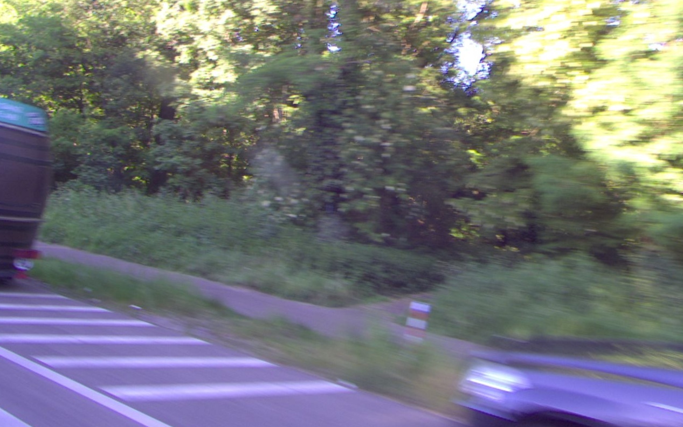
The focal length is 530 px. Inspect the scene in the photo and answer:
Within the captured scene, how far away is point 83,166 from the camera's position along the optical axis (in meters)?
21.4

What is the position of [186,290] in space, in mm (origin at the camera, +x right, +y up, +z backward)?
(-2470, -1205, -8821)

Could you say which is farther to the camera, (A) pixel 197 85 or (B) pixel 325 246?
(A) pixel 197 85

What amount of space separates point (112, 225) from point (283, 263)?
18.5 ft

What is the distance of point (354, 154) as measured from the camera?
42.2 feet

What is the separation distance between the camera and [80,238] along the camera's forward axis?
15.7m

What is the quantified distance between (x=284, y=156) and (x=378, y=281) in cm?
533

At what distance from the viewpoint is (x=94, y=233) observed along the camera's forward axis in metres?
15.7

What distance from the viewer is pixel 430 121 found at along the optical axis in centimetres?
1453

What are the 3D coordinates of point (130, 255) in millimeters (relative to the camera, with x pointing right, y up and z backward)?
(-5287, -1031, -13992)

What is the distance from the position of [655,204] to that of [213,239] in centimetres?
1025

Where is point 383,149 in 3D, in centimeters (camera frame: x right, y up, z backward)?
(119, 168, -1467)

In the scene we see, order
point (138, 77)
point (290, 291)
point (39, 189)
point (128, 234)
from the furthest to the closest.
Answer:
point (138, 77)
point (128, 234)
point (290, 291)
point (39, 189)

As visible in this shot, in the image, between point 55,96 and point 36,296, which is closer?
point 36,296

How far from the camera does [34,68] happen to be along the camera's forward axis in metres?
25.5

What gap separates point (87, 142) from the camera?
70.8 ft

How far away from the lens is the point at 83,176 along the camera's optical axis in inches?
812

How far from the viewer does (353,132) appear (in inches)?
508

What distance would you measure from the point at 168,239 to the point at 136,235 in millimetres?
1211

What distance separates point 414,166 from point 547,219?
3.57 metres

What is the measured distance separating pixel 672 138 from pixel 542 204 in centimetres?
351

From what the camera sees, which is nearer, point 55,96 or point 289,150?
point 289,150

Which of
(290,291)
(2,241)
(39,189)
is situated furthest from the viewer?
(290,291)
